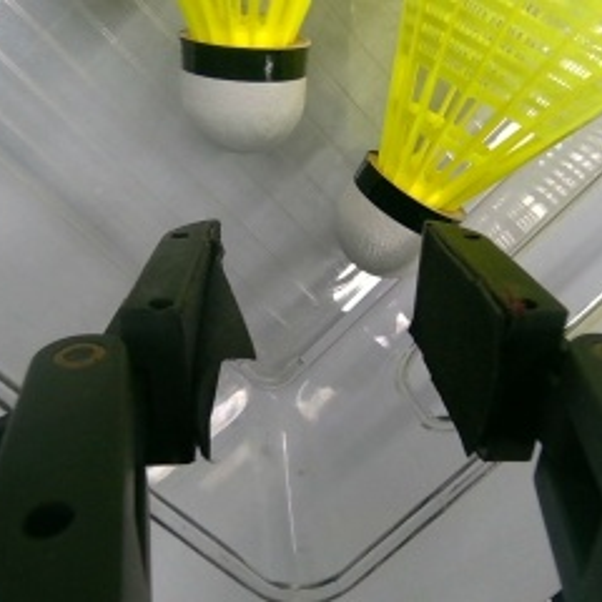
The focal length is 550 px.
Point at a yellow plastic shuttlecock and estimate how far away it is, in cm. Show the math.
Location: (244, 43)
Edge pixels: (181, 75), (304, 75)
Span in pixels = 304 - 181 = 123 px
Actual span: about 2.4 cm
Depth = focal length * actual span / span in pixels = 550 * 2.4 / 123 = 10.7 cm
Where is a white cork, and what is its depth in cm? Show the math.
Location: (244, 111)
Edge pixels: (187, 109), (299, 117)
Span in pixels = sqrt((299 - 187)^2 + (117 - 109)^2) = 112 px
Actual span: about 2.3 cm
Depth = focal length * actual span / span in pixels = 550 * 2.3 / 112 = 11.3 cm
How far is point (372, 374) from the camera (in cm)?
16.1
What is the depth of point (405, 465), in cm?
17.3
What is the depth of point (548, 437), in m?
0.078
